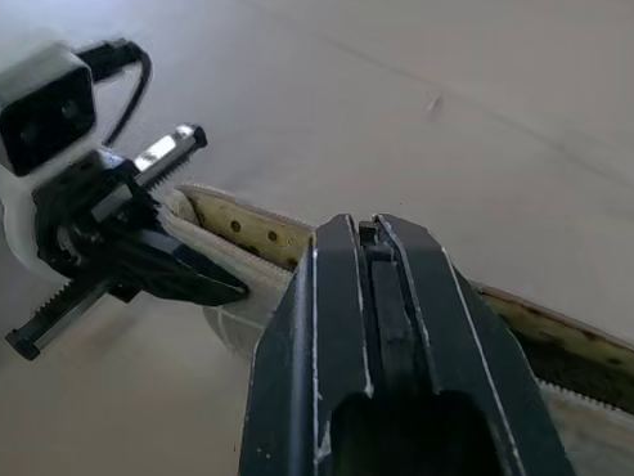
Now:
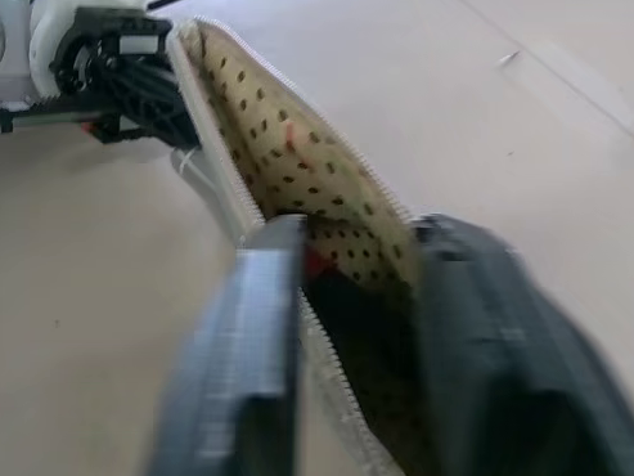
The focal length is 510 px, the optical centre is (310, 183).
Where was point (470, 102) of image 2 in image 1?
[409, 156]
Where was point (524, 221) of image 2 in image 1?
[492, 260]
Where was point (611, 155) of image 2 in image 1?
[550, 172]
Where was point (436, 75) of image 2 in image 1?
[371, 137]
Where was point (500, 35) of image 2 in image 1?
[419, 83]
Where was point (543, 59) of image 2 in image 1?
[463, 97]
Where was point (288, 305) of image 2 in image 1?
on the gripper
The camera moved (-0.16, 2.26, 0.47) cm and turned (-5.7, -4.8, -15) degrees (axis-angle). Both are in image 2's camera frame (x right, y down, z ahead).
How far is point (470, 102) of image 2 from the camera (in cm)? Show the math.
Match in image 1: (409, 156)
Lens distortion: small
Corrected for the turn = (409, 156) rotated by (5.7, 4.8, 15) degrees = (465, 137)
Parallax in y = 137 - 102 = 35 px
Pixels from centre = 137 - 183 = -46 px
Depth = (focal length * move down - pixels from centre * move ahead) / parallax = (510 * 2.26 - (-46) * 0.47) / 35 = (1152.6 - (-21.62)) / 35 = 1174.22 / 35 = 33.5 cm
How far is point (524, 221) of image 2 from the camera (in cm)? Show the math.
Match in image 1: (492, 260)
Lens distortion: small
Corrected for the turn = (492, 260) rotated by (5.7, 4.8, 15) degrees = (518, 262)
Parallax in y = 262 - 221 = 41 px
Pixels from centre = 262 - 183 = 79 px
Depth = (focal length * move down - pixels from centre * move ahead) / parallax = (510 * 2.26 - 79 * 0.47) / 41 = (1152.6 - 37.13) / 41 = 1115.47 / 41 = 27.2 cm
